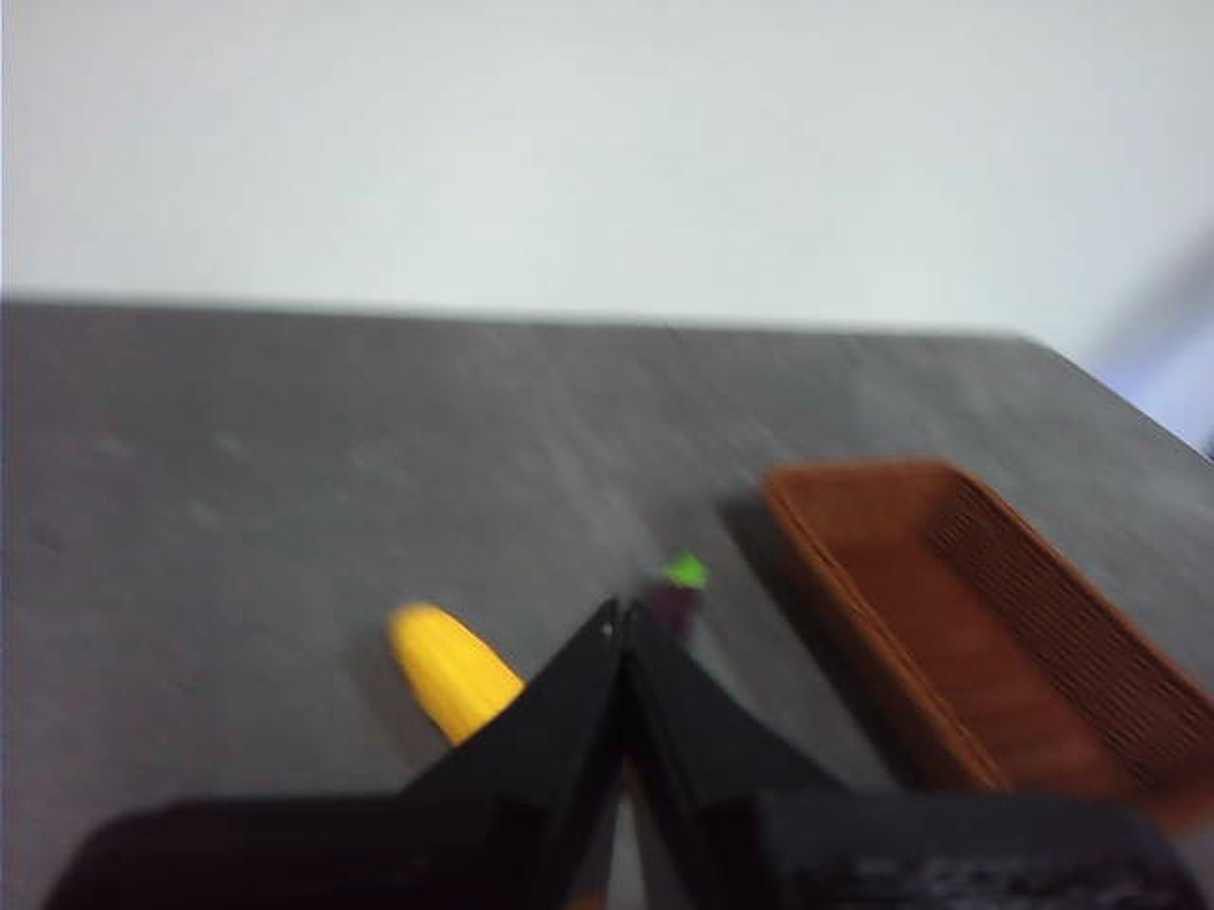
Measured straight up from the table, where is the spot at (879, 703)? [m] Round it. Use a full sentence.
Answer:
The spot at (879, 703) is 0.00 metres above the table.
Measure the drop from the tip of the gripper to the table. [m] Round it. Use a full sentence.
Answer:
The fingertips are 0.27 metres off the table.
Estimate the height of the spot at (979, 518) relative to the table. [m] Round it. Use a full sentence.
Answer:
Measured up from the table, the spot at (979, 518) is at 0.05 metres.
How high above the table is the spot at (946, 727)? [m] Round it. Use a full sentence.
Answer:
Relative to the table, the height of the spot at (946, 727) is 0.05 metres.
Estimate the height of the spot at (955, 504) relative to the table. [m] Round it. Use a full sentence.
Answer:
Measured up from the table, the spot at (955, 504) is at 0.04 metres.
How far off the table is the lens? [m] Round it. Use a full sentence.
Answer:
The camera is 0.36 metres above the table.
